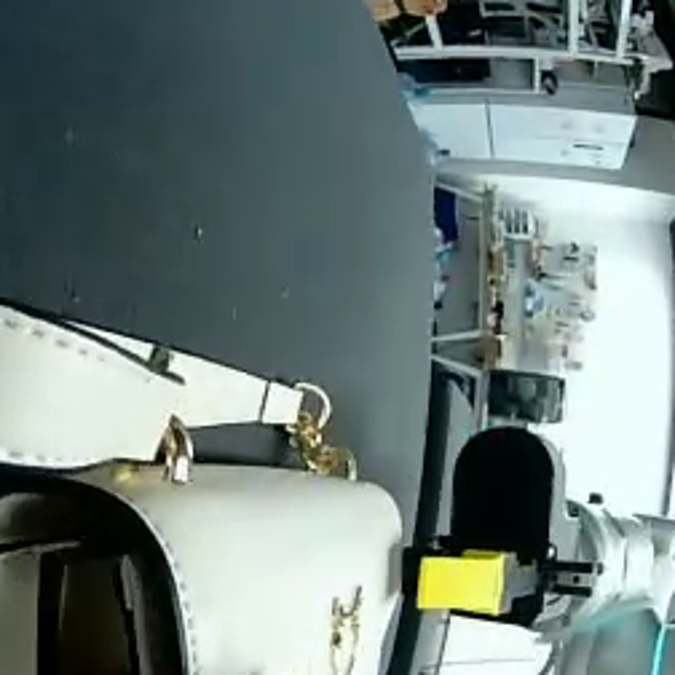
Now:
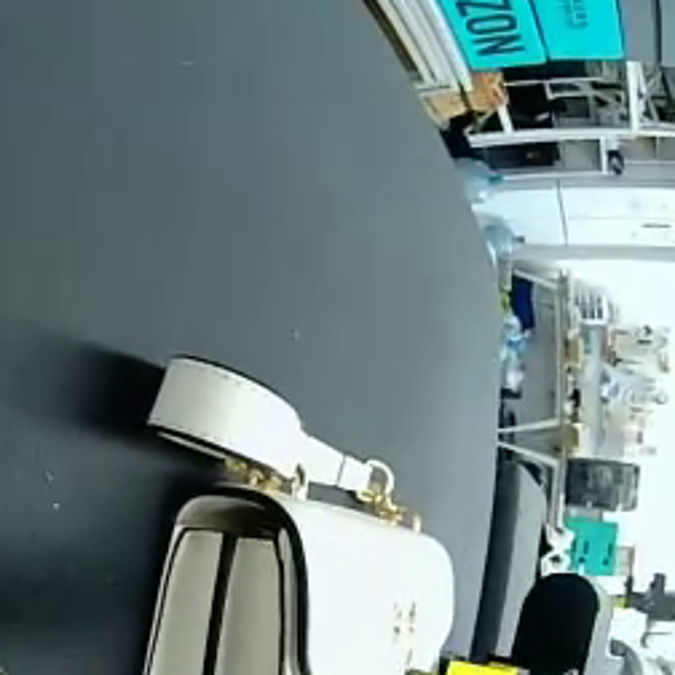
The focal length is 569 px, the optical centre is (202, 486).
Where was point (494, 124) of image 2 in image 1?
[422, 38]
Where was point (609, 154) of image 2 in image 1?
[543, 73]
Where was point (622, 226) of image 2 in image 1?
[553, 145]
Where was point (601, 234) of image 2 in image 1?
[530, 151]
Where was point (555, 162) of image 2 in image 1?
[486, 78]
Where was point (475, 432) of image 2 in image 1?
[410, 346]
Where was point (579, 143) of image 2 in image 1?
[512, 61]
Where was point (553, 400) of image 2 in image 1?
[475, 311]
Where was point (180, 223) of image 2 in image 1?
[10, 59]
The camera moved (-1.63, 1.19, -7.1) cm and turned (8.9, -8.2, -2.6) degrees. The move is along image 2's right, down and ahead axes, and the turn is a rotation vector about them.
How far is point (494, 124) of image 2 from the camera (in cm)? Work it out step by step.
In image 1: (422, 38)
Lens distortion: too large to triangulate
Estimated depth: about 289.5 cm
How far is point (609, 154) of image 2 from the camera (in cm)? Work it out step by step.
In image 1: (543, 73)
Lens distortion: too large to triangulate
Estimated depth: about 265.2 cm
